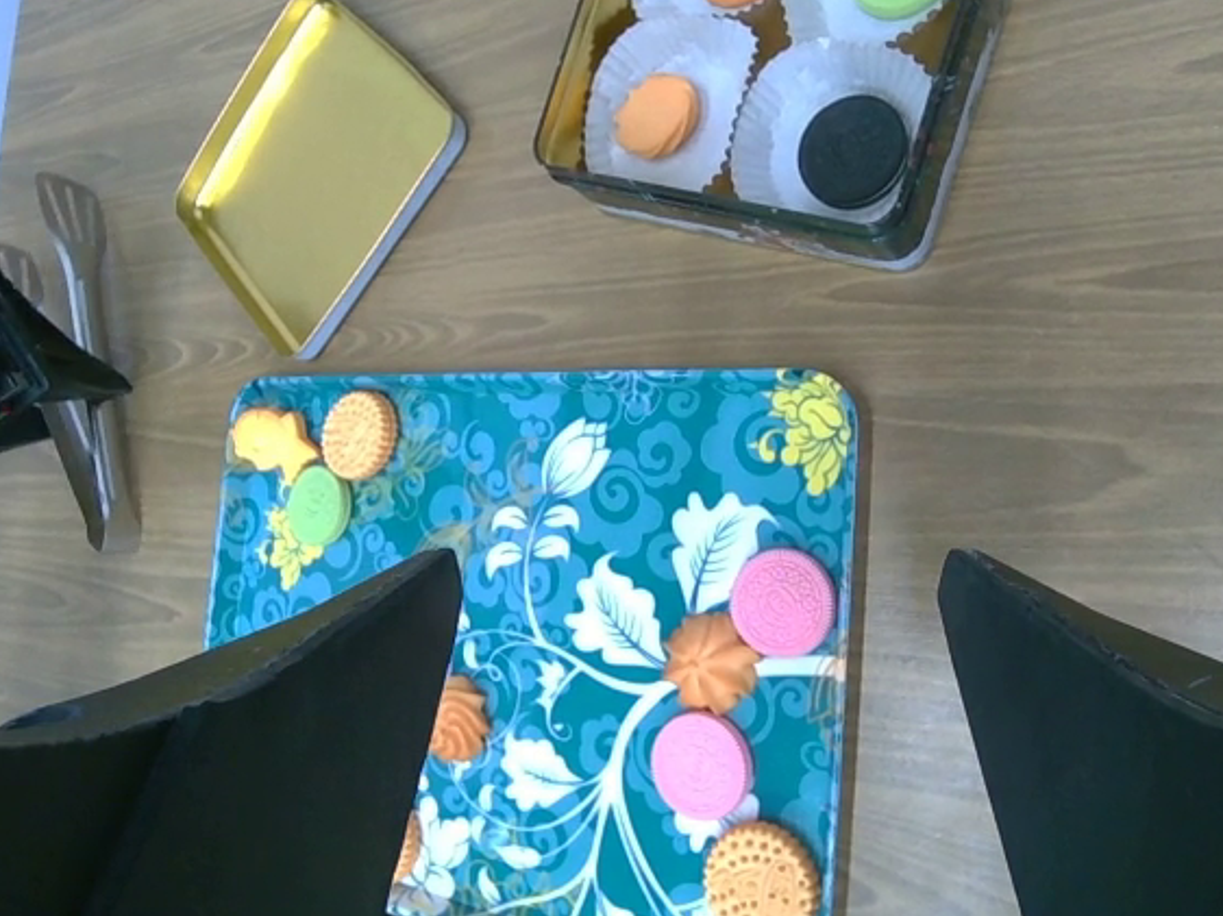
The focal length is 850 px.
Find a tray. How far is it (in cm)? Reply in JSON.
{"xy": [329, 149], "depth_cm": 50.6}
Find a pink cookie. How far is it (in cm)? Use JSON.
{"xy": [701, 758], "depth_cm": 35.8}
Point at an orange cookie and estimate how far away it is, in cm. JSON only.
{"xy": [760, 869], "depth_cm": 33.8}
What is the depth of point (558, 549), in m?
0.405
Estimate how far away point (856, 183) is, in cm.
34.9
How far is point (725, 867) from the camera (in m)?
0.345
